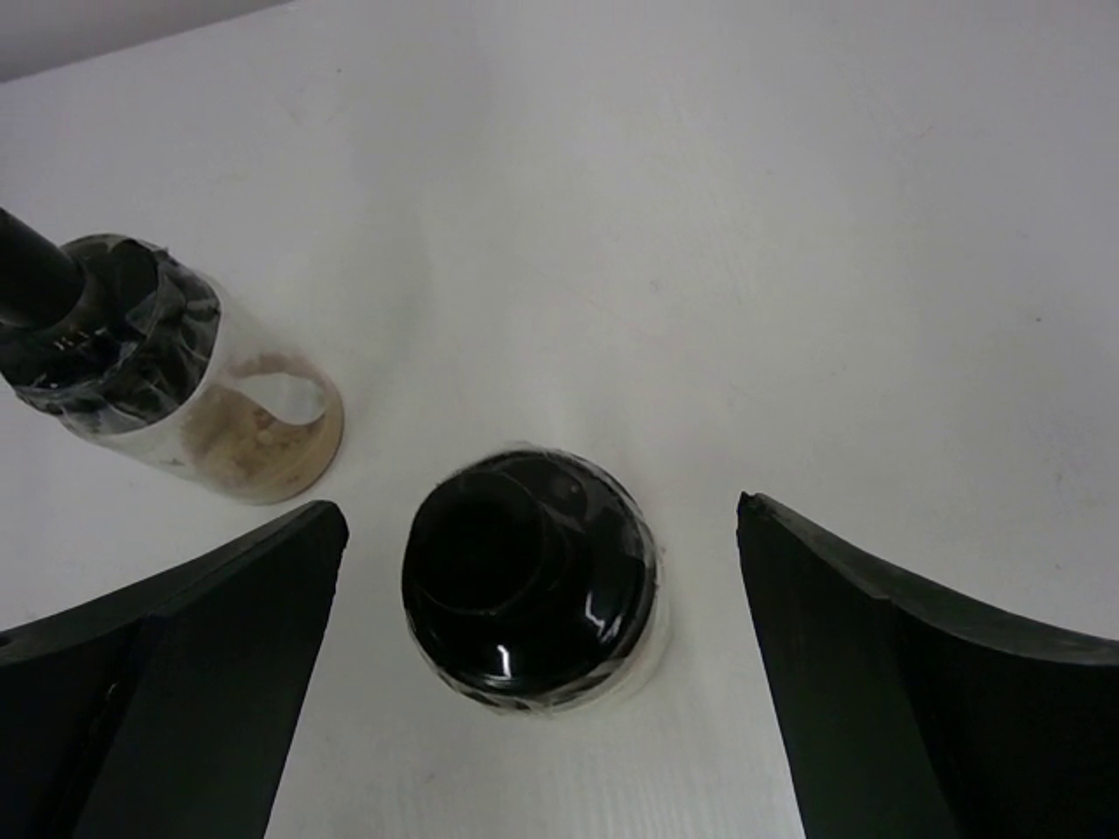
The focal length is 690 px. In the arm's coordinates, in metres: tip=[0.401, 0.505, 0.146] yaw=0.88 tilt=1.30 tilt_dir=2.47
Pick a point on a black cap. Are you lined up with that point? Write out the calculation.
Black cap: pixel (530, 577)
Spot straight below the gripper: (538, 513)
Offset right in the image ≈ 0.003 m
Offset up in the image ≈ -0.019 m
Image right, in the arm's axes = (cos(yaw), sin(yaw)) = (cos(0.88), sin(0.88)) = (0.637, 0.771)
Image up, in the arm's axes = (-sin(yaw), cos(yaw)) = (-0.771, 0.637)
Move = offset right · image right + offset up · image up = 0.003 · (0.637, 0.771) + (-0.019) · (-0.771, 0.637) = (0.017, -0.010) m
New position = tip + move = (0.401, 0.505) + (0.017, -0.010) = (0.418, 0.495) m
Distance to move = √(0.017² + (-0.010)²) = 0.01972 m
Lined up (within 0.02 m)? 0.01972 < 0.02, so yes
